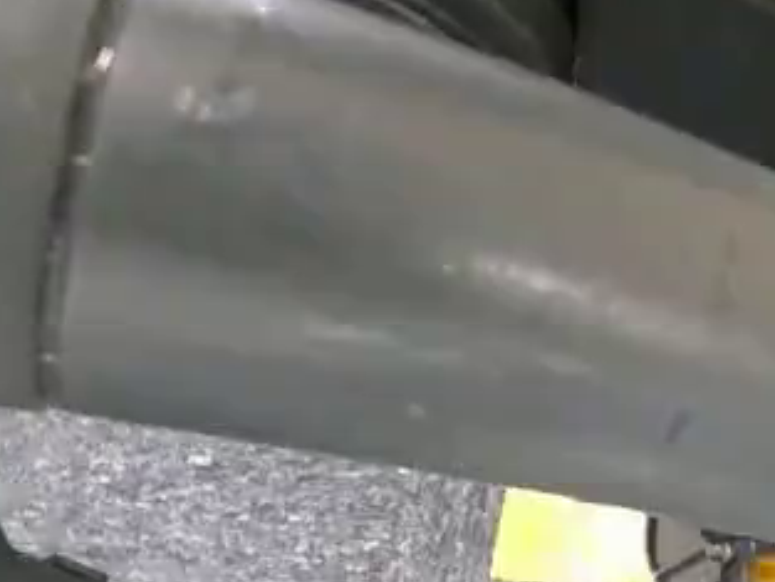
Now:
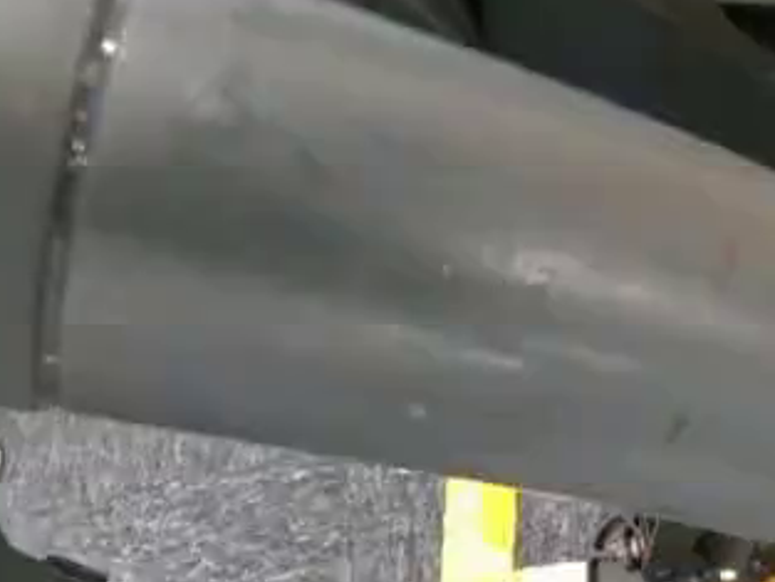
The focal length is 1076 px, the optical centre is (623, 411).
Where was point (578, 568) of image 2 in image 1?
[638, 518]
